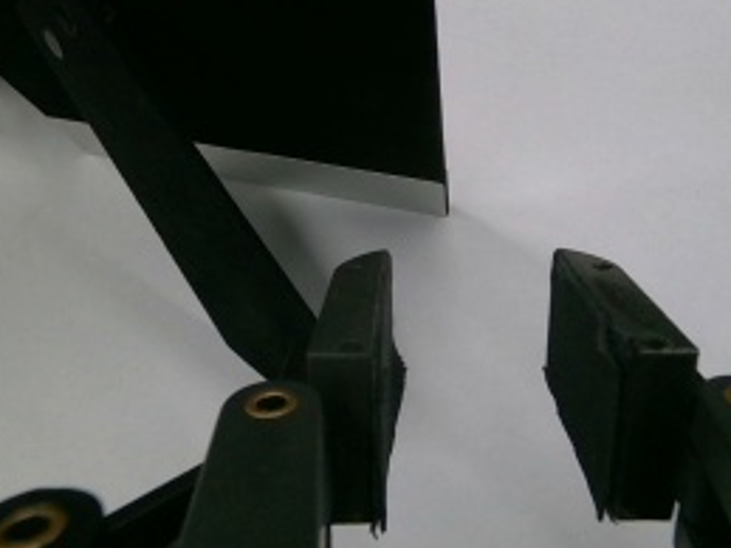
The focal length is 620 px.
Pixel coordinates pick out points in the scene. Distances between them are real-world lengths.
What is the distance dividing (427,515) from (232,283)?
0.295 ft

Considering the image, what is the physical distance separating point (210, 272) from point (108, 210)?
0.092 meters

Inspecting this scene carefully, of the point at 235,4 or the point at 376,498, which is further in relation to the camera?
the point at 235,4

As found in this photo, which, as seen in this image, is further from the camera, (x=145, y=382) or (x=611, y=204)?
(x=611, y=204)

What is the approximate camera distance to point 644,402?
71 millimetres

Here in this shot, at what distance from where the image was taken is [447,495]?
188mm

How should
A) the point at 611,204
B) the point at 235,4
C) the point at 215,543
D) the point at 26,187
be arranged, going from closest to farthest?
the point at 215,543 < the point at 235,4 < the point at 611,204 < the point at 26,187

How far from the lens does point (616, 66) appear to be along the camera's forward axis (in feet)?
0.907

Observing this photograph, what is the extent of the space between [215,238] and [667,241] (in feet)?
0.545

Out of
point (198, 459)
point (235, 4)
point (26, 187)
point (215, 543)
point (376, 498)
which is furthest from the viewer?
point (26, 187)

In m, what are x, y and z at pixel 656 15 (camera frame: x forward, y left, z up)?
(0.294, -0.147, 0.131)

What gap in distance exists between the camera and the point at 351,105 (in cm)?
18.5

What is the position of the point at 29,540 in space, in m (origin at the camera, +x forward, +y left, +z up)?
(0.059, 0.030, -0.024)

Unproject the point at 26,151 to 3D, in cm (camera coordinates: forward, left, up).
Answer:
(27.2, 14.3, 5.3)

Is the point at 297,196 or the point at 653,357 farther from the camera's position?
the point at 297,196

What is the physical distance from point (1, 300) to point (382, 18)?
176 mm

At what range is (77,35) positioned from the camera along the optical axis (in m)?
0.175

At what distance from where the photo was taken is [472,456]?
193 mm

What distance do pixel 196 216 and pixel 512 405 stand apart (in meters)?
0.115

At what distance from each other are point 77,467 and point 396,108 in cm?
14.8

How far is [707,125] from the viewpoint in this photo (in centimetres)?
25.5

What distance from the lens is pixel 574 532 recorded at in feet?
0.590

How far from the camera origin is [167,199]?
180mm
